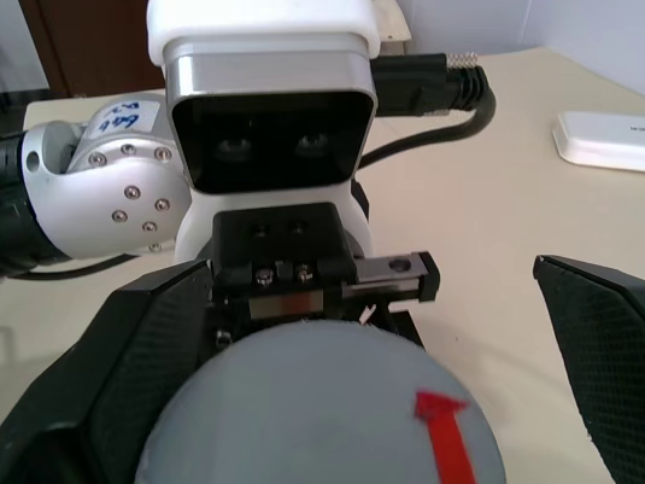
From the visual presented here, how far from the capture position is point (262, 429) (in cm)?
6.4

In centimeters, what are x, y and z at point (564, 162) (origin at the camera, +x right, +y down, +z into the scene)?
(25.6, -8.4, 48.7)

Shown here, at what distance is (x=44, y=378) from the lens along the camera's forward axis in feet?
0.209

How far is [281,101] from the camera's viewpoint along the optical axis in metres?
0.092

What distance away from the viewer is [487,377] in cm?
27.9

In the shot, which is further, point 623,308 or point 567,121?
point 567,121

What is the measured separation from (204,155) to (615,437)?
0.095 metres

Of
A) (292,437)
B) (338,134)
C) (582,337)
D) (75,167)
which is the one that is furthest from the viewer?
(75,167)

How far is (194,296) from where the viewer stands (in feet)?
0.306

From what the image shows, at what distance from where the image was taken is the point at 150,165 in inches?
6.69

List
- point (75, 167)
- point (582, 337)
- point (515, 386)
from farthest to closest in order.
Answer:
point (515, 386) > point (75, 167) > point (582, 337)

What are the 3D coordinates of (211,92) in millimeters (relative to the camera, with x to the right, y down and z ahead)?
(-20, -27, 87)

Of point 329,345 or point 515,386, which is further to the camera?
point 515,386

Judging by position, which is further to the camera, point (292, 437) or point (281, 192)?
point (281, 192)

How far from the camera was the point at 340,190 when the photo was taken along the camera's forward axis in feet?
0.439

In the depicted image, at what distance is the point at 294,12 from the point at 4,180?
141mm

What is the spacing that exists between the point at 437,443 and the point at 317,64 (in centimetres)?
7.0

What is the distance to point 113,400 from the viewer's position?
2.45 inches

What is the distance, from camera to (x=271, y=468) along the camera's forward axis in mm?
61

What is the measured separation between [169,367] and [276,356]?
0.019 meters

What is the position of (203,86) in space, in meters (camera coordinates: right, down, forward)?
(-0.022, -0.028, 0.087)

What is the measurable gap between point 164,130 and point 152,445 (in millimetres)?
131

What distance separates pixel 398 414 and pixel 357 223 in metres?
0.083
